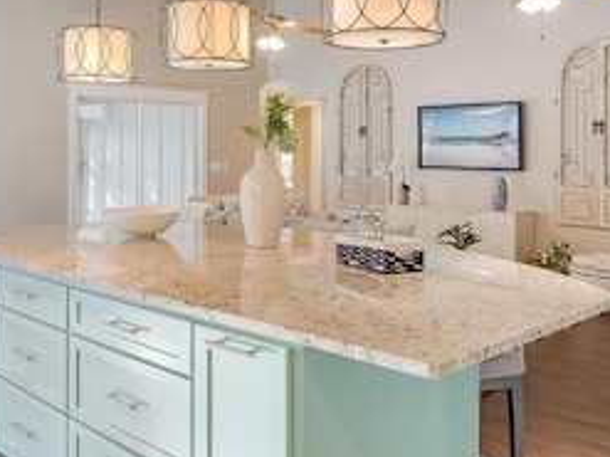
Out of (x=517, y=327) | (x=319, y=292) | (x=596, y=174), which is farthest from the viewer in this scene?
(x=596, y=174)

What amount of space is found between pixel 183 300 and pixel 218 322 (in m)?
0.12

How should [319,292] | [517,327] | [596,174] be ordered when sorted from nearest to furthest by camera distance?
[517,327] < [319,292] < [596,174]

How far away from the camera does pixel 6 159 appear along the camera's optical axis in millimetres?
6556

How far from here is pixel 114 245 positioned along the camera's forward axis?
9.77 feet

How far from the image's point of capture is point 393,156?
816 centimetres

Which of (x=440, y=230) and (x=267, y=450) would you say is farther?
(x=440, y=230)

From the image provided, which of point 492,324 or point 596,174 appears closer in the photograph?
point 492,324

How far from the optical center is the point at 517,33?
23.4ft

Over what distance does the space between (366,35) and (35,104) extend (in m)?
5.24

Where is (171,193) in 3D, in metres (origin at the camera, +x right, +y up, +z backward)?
(-1.52, 0.41, -8.24)

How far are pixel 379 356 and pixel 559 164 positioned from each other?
596 centimetres

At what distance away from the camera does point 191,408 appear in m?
2.02

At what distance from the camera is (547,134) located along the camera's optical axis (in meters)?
7.05

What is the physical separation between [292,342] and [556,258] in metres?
5.46

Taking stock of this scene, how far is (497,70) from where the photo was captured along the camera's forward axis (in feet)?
23.9

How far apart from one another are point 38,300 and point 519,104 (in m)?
5.62

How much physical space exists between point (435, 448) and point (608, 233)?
5.15 metres

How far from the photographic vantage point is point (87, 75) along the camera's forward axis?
3.40 m

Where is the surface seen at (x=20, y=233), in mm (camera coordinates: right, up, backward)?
(-1314, -18, -3333)

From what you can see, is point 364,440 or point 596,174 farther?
point 596,174

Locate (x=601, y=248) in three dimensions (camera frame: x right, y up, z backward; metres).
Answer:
(2.59, -0.14, -6.84)

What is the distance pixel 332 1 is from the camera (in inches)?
87.6
